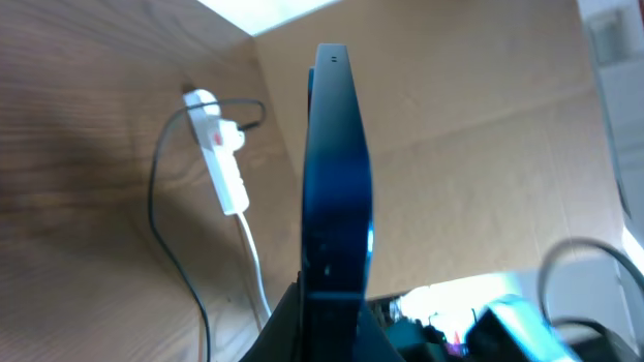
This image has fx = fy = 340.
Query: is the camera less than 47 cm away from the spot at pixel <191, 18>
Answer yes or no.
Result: No
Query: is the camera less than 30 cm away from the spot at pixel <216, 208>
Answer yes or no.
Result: No
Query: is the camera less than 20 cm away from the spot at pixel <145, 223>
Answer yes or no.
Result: No
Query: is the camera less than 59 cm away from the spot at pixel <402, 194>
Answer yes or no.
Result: No
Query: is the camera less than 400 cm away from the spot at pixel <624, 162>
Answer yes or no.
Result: Yes
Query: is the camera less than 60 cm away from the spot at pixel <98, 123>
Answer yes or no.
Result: Yes
